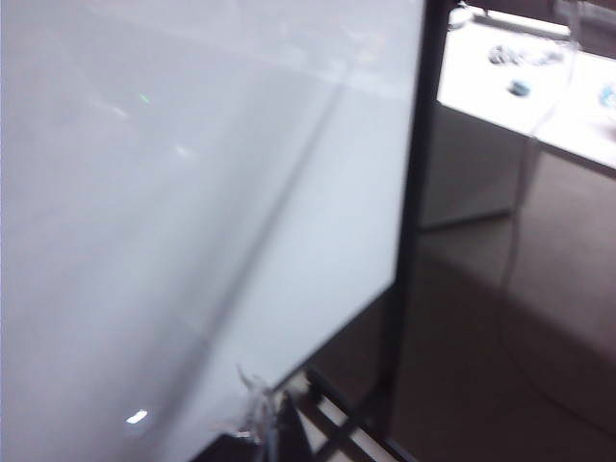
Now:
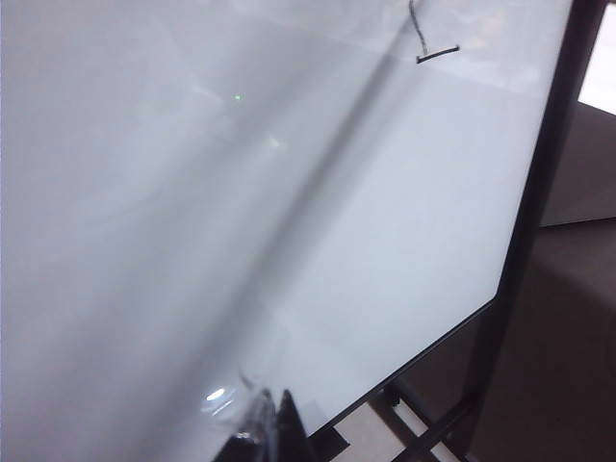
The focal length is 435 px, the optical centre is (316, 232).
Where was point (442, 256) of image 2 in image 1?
[338, 242]
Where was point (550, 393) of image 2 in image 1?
[455, 373]
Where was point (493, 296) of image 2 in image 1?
[390, 282]
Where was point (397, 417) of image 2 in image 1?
[322, 415]
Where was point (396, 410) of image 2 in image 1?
[320, 409]
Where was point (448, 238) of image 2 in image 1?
[341, 225]
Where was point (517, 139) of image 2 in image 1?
[390, 135]
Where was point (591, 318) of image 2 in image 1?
[484, 302]
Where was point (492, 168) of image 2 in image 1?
[372, 162]
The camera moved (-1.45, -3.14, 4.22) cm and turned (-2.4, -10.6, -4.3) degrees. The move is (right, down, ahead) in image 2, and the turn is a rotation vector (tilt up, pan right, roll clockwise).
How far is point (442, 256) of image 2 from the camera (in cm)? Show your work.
Same point in image 1: (338, 242)
Lens distortion: small
With the camera's turn undone = (338, 242) rotated by (2.4, 10.6, 4.3) degrees = (420, 229)
Shift in y = 229 - 256 = -27 px
Pixels from centre = 229 - 232 = -3 px
Depth = (focal length * move down - pixels from centre * move ahead) / shift = (435 * (-3.14) - (-3) * 4.22) / (-27) = (-1365.9 - (-12.66)) / (-27) = -1353.24 / (-27) = 50.1 cm
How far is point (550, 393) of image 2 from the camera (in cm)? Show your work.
Same point in image 1: (455, 373)
Lens distortion: small
With the camera's turn undone = (455, 373) rotated by (2.4, 10.6, 4.3) degrees = (536, 377)
Shift in y = 377 - 393 = -16 px
Pixels from centre = 377 - 232 = 145 px
Depth = (focal length * move down - pixels from centre * move ahead) / shift = (435 * (-3.14) - 145 * 4.22) / (-16) = (-1365.9 - 611.9) / (-16) = -1977.8 / (-16) = 123.6 cm
